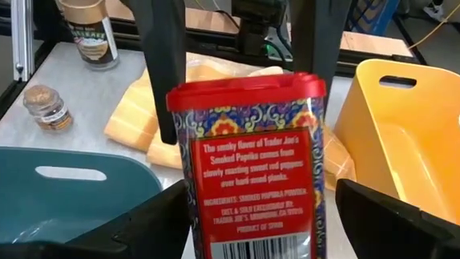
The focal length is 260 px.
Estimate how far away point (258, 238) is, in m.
0.079
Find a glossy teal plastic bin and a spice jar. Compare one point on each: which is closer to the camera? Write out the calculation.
Glossy teal plastic bin: at (39, 208), depth ≈ 27.4 cm
Spice jar: at (42, 101), depth ≈ 32.0 cm
Depths: 27.4 < 32.0
Answer: glossy teal plastic bin
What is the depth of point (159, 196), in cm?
8.6
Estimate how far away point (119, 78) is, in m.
0.445
